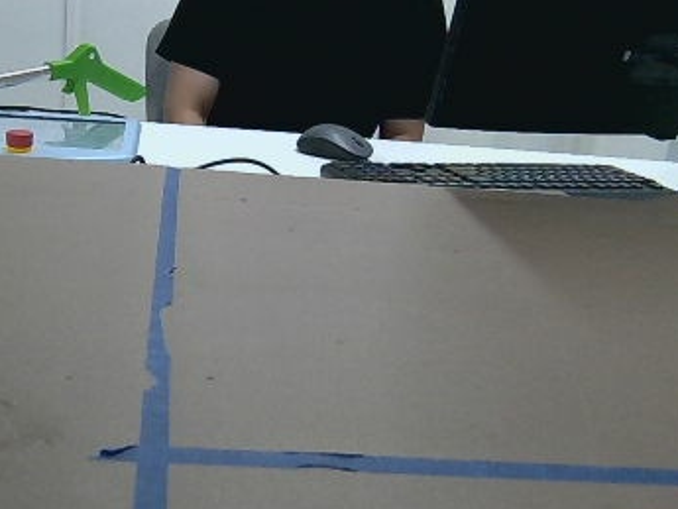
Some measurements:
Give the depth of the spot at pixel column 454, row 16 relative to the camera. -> Approx. 733 millimetres.
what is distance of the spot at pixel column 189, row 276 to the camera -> Approx. 461 millimetres.
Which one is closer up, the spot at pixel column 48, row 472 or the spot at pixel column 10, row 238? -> The spot at pixel column 48, row 472.
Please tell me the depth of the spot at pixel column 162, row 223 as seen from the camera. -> Approx. 541 millimetres.
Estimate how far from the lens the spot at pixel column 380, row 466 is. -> Approx. 314 millimetres.
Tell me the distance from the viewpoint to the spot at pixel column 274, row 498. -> Approx. 286 millimetres.
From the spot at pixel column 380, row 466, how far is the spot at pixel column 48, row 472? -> Approx. 111 millimetres.
